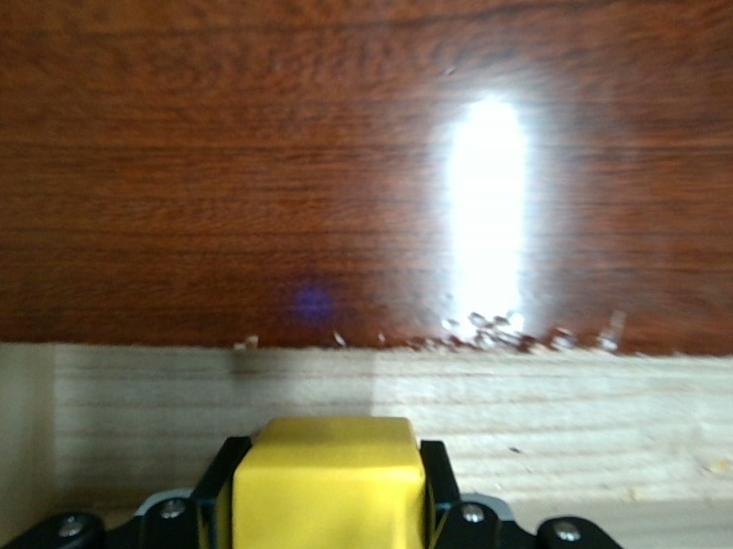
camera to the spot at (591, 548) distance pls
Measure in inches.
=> 3.9 inches
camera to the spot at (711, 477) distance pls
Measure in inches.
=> 8.7 inches
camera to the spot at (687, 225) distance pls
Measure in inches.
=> 5.1 inches
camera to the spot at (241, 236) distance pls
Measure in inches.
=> 4.9 inches
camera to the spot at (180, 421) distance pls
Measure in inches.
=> 8.2 inches
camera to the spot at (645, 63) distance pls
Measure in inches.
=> 5.1 inches
